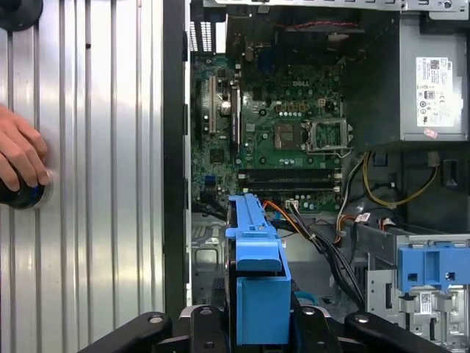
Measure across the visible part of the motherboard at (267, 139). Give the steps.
Real span ≈ 20.2 cm
Endpoints: (264, 198), (272, 70)
Span in pixels = sqrt((272 - 264)^2 + (198 - 70)^2) = 128 px
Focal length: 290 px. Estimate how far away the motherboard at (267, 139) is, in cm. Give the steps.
Depth = focal length * real span / span in pixels = 290 * 20.2 / 128 = 45.8 cm
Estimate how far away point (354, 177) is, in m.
0.471
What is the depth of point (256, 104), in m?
0.456
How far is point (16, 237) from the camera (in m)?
0.454
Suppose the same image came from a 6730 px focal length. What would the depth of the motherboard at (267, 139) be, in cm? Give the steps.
Depth = focal length * real span / span in pixels = 6730 * 20.2 / 128 = 1062.1 cm
